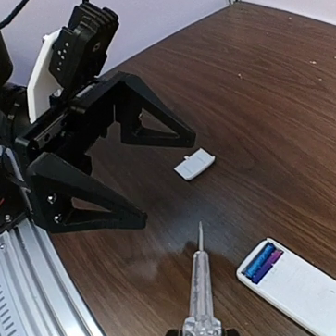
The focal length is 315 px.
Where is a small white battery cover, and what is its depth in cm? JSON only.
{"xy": [193, 164], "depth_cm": 42.4}
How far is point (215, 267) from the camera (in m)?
0.328
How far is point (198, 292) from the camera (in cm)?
10.7
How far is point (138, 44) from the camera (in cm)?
74.5
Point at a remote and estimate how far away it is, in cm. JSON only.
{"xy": [307, 294], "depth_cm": 27.0}
